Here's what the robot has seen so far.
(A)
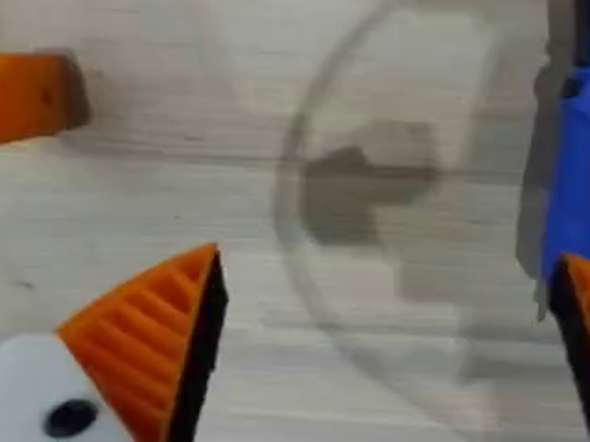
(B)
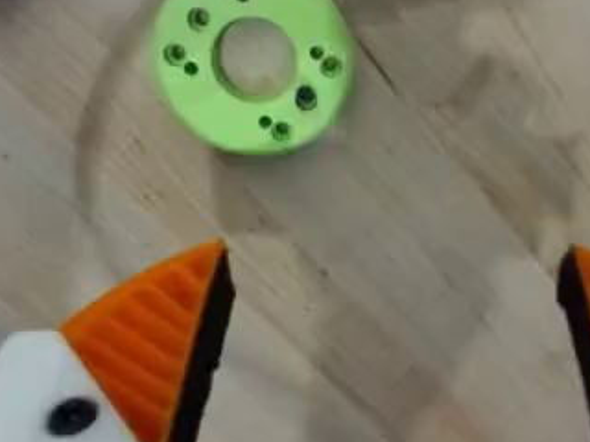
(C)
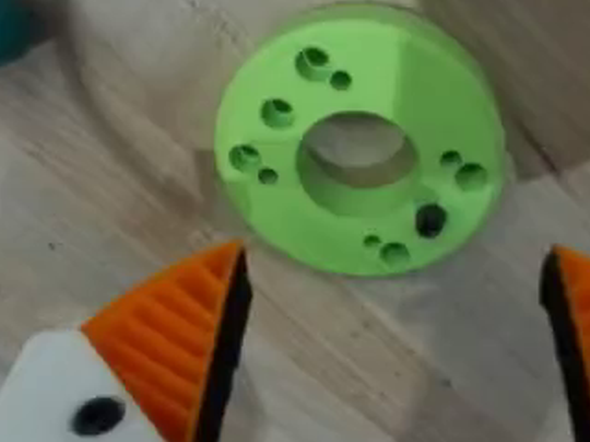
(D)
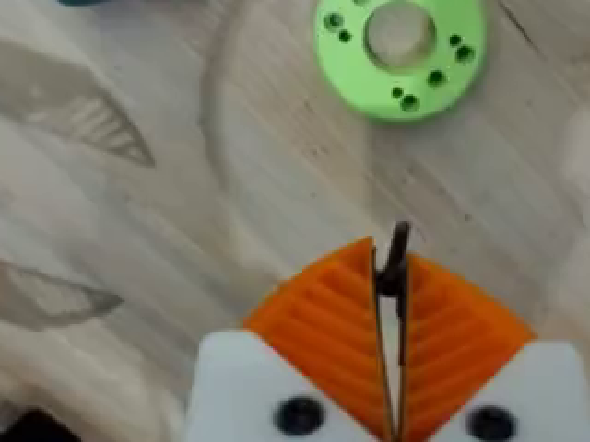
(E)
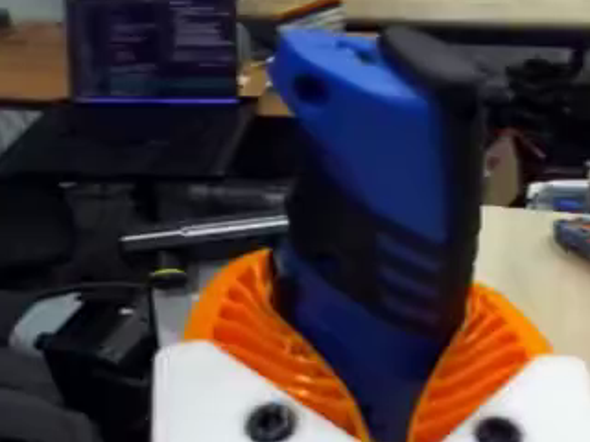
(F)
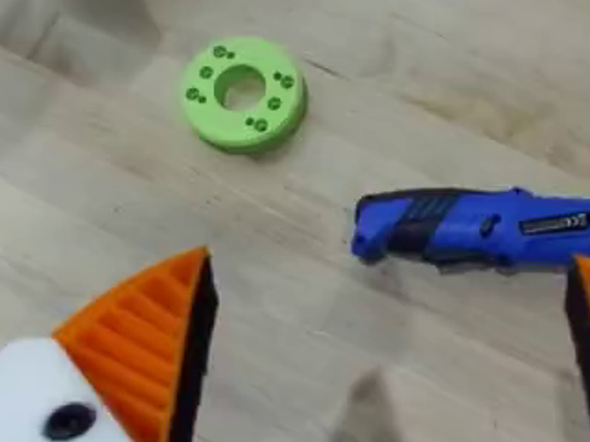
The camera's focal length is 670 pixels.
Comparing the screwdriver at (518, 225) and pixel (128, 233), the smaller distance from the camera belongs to the screwdriver at (518, 225).
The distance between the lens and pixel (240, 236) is 49cm.
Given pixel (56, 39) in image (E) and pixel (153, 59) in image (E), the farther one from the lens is pixel (56, 39) in image (E).
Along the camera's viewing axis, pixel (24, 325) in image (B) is 38cm out.
